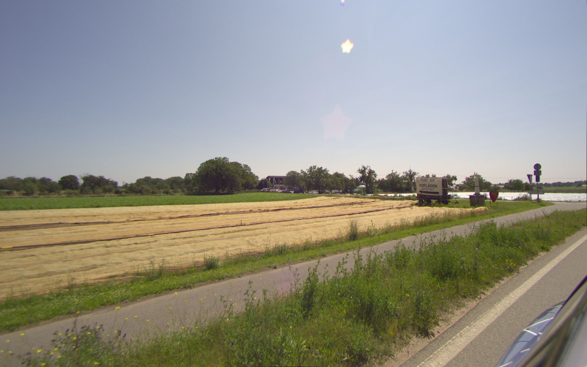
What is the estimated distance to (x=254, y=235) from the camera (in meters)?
15.8

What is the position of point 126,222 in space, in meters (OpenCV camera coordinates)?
(-12.07, 3.05, 22.39)

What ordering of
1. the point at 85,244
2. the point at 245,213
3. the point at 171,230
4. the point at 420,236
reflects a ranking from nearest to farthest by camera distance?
the point at 420,236
the point at 85,244
the point at 171,230
the point at 245,213

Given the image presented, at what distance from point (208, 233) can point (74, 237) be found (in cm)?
660

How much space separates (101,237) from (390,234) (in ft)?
45.7

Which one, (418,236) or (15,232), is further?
(15,232)

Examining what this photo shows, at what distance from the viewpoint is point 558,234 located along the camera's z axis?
817 centimetres

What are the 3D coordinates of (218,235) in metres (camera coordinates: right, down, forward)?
(-3.52, 2.66, 15.02)

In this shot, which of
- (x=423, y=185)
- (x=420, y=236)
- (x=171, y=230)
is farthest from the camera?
(x=423, y=185)

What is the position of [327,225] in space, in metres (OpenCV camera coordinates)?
(2.24, 2.57, 17.96)

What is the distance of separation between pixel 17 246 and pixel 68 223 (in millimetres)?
12002

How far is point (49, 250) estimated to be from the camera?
39.8 feet

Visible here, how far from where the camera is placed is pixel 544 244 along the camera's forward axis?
696 cm

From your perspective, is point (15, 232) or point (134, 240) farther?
point (15, 232)

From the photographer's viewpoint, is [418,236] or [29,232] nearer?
[418,236]

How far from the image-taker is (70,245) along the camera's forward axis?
13231mm

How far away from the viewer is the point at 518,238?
270 inches

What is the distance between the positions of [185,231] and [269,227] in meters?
4.91

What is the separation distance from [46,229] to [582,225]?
27.0 meters

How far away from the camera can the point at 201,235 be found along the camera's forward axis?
15800mm

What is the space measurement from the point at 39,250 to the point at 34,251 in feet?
1.55

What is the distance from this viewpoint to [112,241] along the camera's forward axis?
1409 centimetres

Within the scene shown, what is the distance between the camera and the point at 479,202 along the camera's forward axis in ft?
97.0
